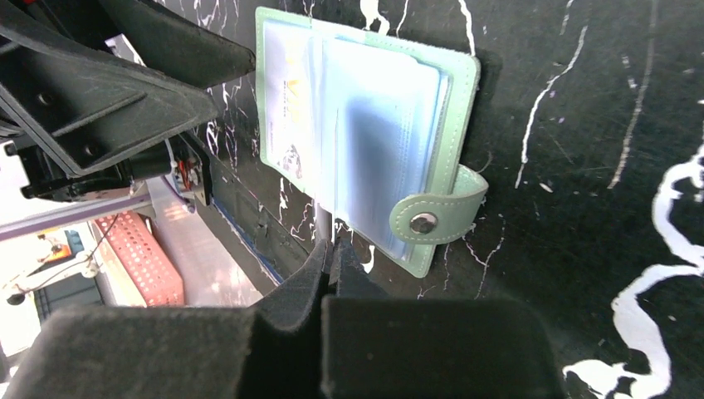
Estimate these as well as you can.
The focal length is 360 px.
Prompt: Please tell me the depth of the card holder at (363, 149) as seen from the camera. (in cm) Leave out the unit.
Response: 17.8

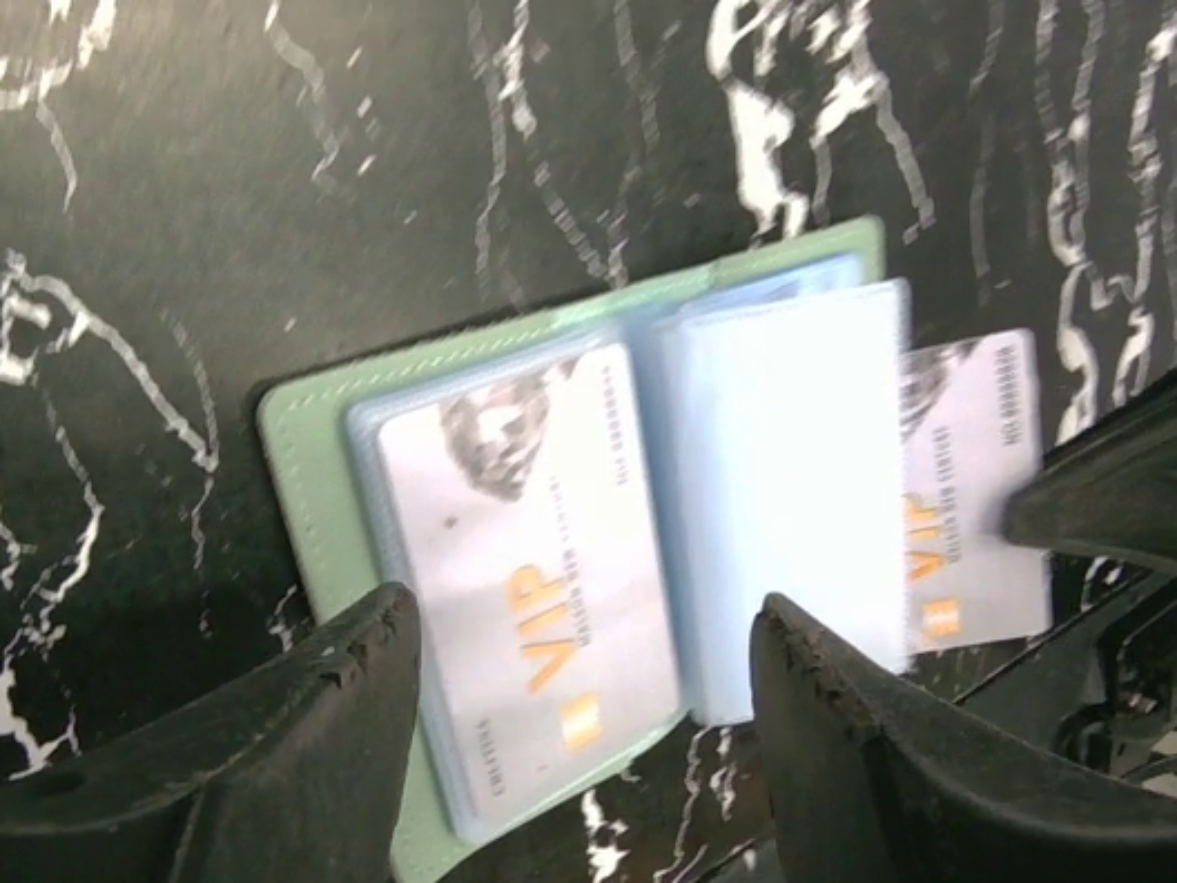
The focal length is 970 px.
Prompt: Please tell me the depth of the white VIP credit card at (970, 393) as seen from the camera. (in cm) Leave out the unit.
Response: 22.3

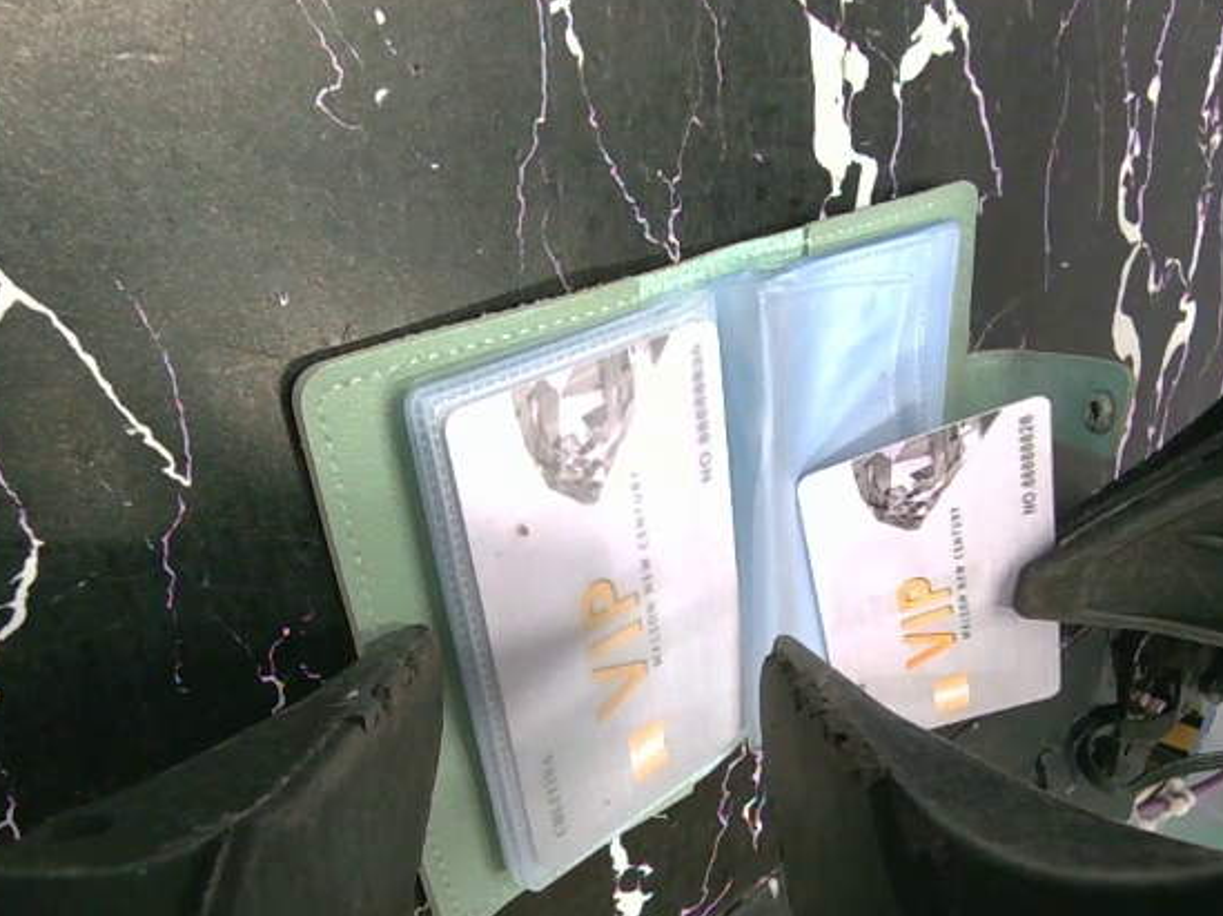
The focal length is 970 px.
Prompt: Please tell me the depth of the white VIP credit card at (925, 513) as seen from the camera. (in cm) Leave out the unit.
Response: 20.4

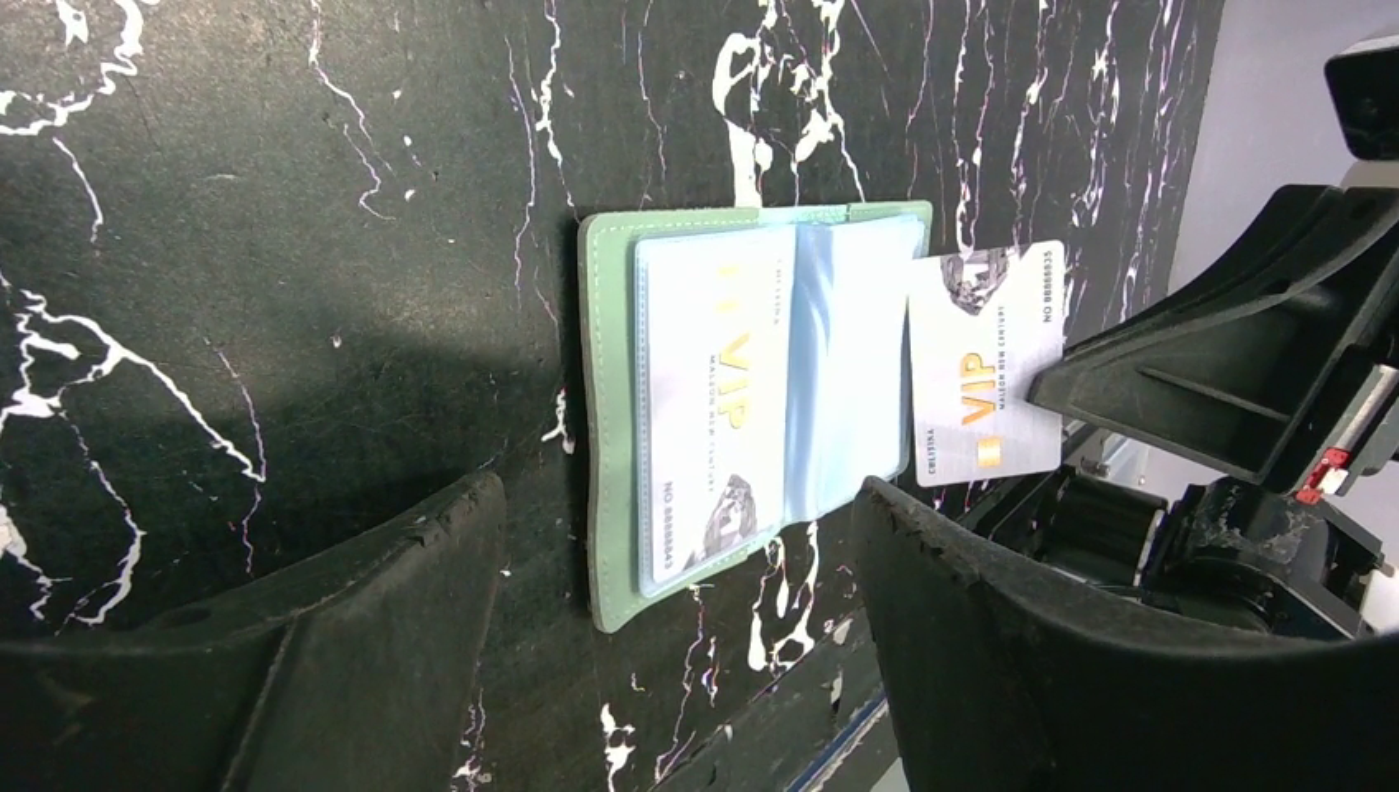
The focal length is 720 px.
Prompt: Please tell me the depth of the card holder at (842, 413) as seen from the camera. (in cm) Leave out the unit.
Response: 23.4

